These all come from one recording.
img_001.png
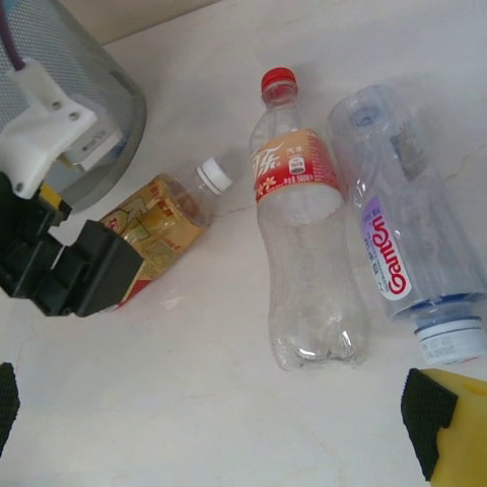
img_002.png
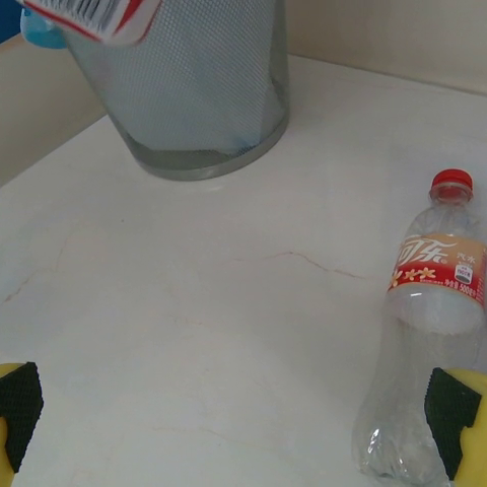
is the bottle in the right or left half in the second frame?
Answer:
right
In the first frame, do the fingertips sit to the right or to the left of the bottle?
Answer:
left
